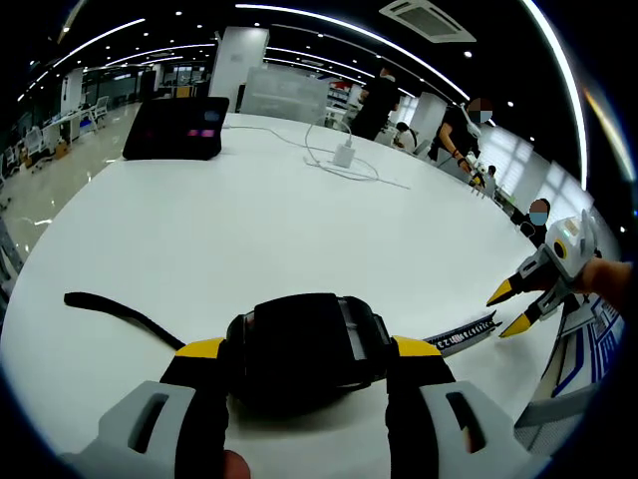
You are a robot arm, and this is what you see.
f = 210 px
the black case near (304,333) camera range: 0.074m.
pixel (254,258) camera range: 0.205m.
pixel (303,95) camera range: 0.919m.
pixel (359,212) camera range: 0.336m.
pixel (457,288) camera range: 0.253m.
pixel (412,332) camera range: 0.182m.
